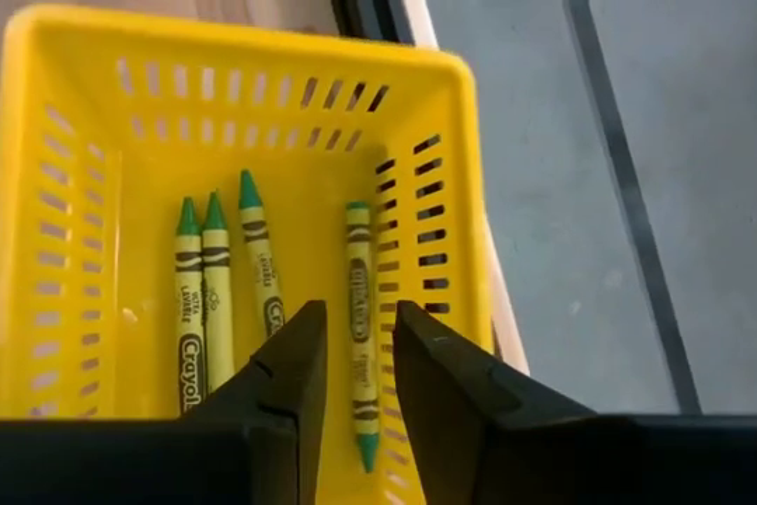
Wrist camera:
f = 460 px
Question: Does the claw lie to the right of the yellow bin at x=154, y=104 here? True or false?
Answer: True

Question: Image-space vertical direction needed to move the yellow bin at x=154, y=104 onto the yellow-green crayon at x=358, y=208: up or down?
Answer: Down

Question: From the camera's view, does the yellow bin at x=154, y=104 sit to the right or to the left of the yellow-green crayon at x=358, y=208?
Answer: Left

